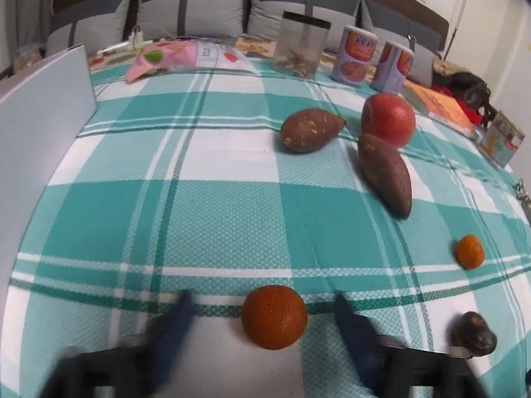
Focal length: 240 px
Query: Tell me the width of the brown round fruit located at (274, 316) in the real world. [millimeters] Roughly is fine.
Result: 30
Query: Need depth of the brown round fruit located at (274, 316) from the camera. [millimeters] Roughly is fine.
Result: 100
